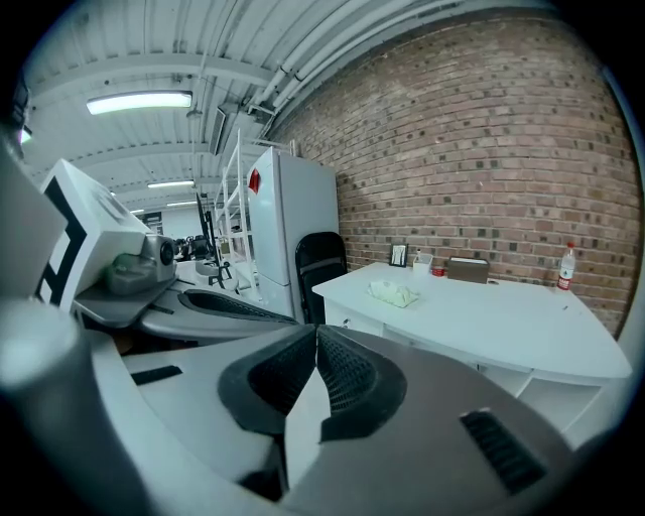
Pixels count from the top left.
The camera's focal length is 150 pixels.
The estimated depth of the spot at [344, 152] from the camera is 43.4 inches.
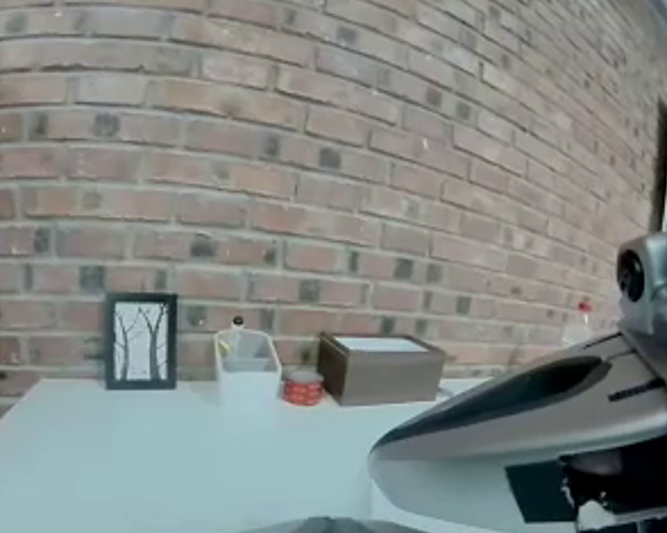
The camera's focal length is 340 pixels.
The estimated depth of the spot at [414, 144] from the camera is 26.3 inches.
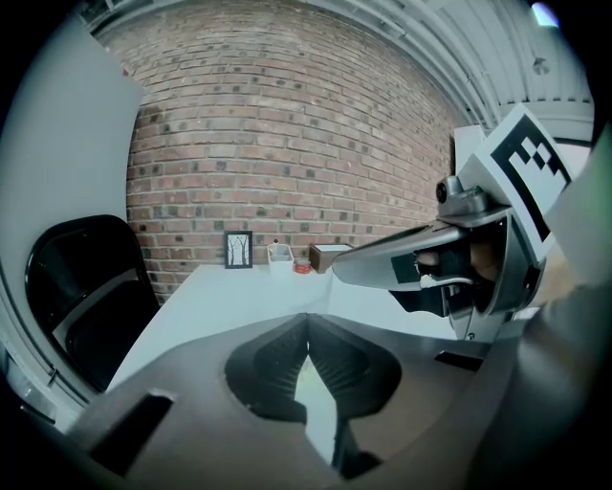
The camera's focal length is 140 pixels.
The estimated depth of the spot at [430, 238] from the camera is 2.7 inches.
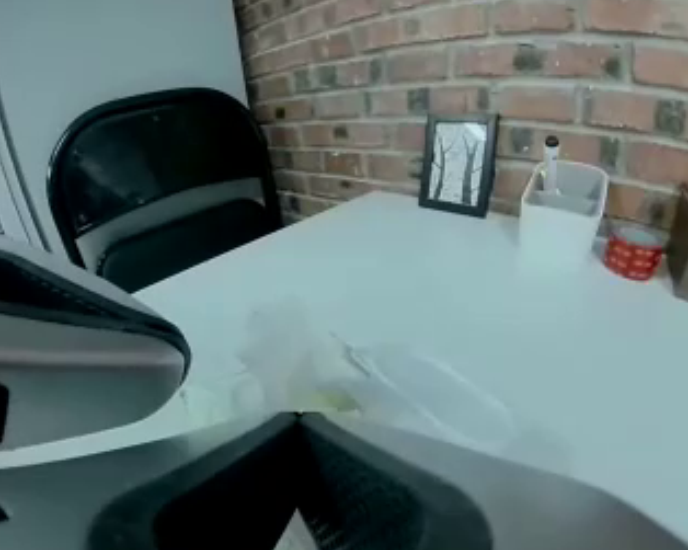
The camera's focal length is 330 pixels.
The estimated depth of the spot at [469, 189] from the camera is 19.0 inches.
